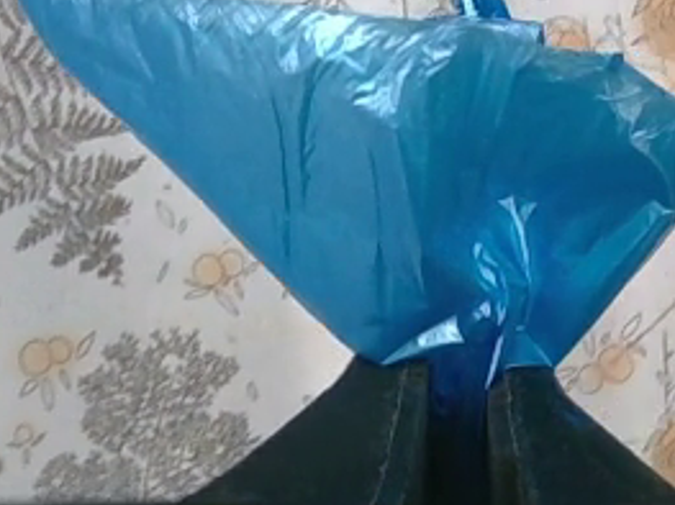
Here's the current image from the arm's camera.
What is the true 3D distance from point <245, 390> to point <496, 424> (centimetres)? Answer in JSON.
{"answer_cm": 23.0}
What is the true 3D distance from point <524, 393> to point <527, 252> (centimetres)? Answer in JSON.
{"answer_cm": 1.9}
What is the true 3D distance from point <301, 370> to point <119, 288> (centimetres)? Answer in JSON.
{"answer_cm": 6.3}
